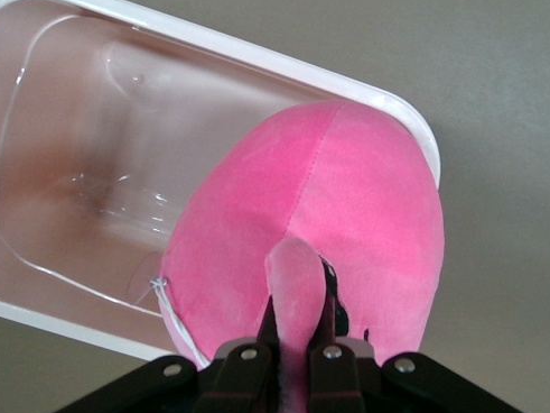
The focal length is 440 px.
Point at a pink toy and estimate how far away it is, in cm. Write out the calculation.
Pixel: (331, 181)
Endpoints: (206, 177), (422, 332)
Size in pixels = sqrt((422 - 206)^2 + (332 - 177)^2) = 266 px
Actual size: about 12.9 cm
Distance = focal length * actual size / size in pixels = 440 * 12.9 / 266 = 21.3 cm
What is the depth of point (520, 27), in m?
0.425
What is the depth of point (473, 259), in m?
0.465
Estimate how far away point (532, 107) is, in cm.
43.9
